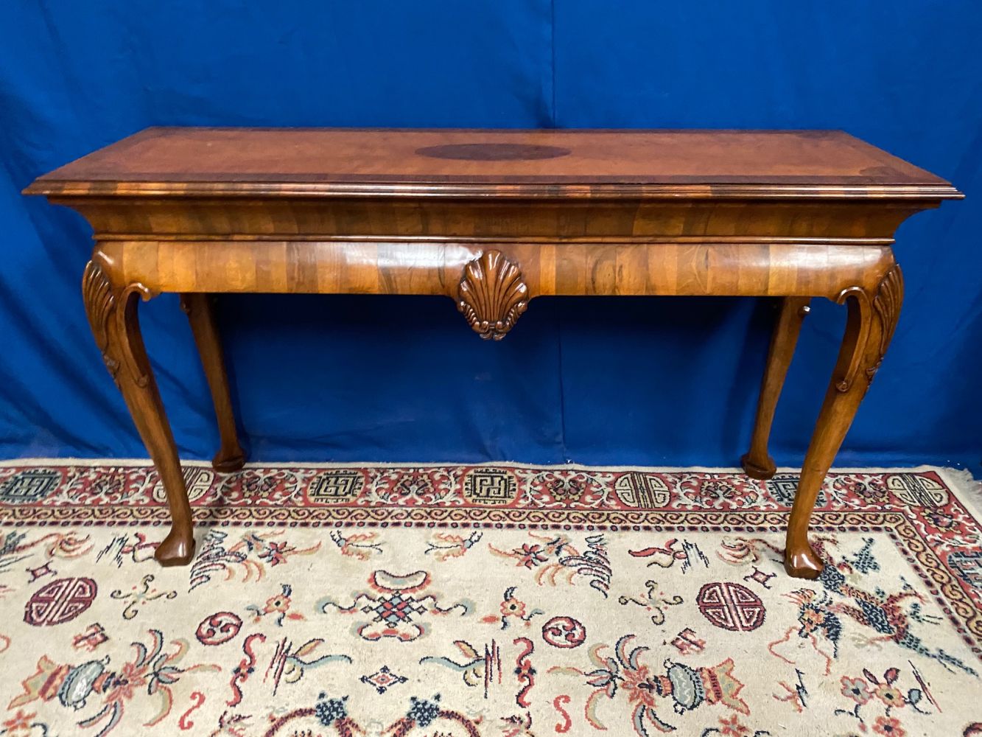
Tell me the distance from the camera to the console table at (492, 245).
It's about 1.44 m away.
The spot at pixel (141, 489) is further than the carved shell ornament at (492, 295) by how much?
0.60 m behind.
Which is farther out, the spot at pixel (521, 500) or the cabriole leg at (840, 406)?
The spot at pixel (521, 500), by depth.
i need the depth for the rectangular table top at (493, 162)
1.48 m, roughly.
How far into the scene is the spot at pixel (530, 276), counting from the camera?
Approximately 1.45 m.
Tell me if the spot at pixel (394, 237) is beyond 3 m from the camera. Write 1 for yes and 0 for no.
0
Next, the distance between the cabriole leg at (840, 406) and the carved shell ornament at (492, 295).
roughly 0.66 m
